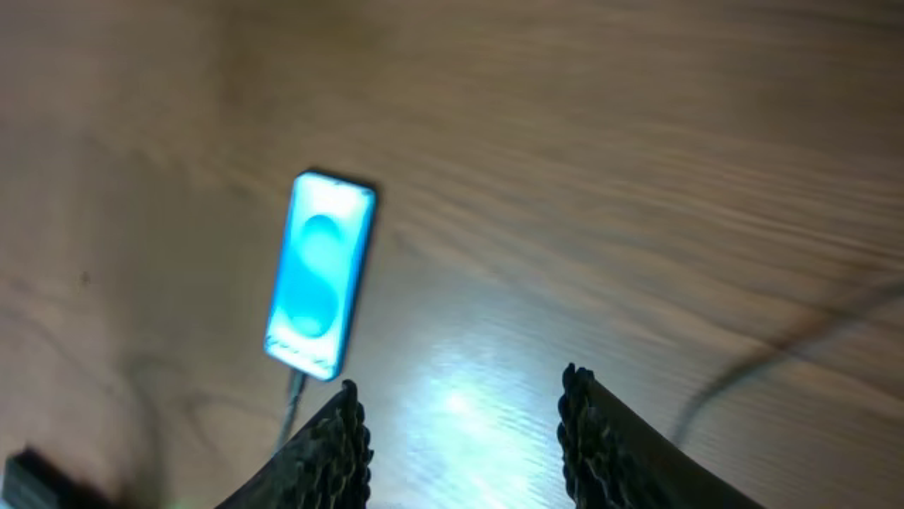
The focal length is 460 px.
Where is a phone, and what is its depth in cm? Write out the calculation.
Pixel: (334, 200)
Edges: (300, 369), (338, 176)
Apparent size = sqrt((338 - 300)**2 + (369 - 176)**2) = 197 px
Real size ~ 16.0 cm
Depth = focal length * real size / apparent size = 460 * 16.0 / 197 = 37.4 cm
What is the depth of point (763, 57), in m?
0.252
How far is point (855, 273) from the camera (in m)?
0.242
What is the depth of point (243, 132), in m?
0.395
